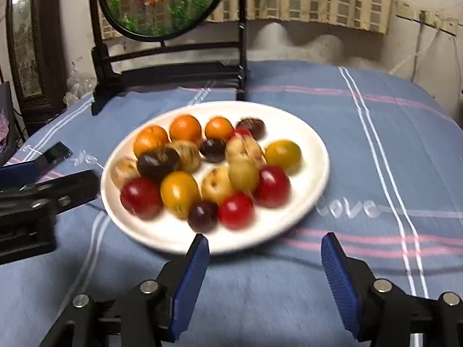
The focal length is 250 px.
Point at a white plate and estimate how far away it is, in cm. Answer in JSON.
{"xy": [168, 233], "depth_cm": 21.1}
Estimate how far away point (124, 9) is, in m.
0.36
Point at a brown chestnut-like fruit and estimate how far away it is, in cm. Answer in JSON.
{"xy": [155, 165], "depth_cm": 21.2}
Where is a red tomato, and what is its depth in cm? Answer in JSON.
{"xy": [237, 210], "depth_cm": 20.3}
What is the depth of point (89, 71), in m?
1.12
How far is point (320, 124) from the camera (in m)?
0.36
